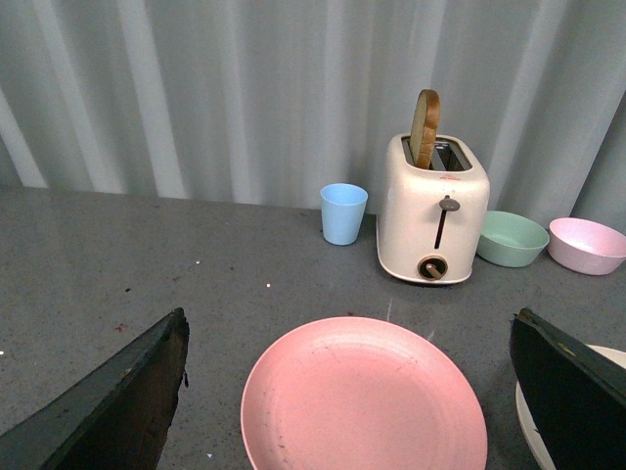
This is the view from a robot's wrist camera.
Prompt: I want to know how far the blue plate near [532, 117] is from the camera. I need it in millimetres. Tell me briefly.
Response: I can't see the blue plate here.

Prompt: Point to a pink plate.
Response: [364, 397]

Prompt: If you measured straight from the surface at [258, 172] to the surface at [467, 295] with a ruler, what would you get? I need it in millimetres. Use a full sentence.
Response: The surface at [258, 172] and the surface at [467, 295] sit about 431 mm from each other.

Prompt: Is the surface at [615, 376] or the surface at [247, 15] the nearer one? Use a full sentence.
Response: In this photo, of the surface at [615, 376] and the surface at [247, 15], the one closer to the camera is the surface at [615, 376].

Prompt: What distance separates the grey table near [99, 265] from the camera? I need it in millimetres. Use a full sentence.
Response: The grey table near [99, 265] is at a depth of 587 mm.

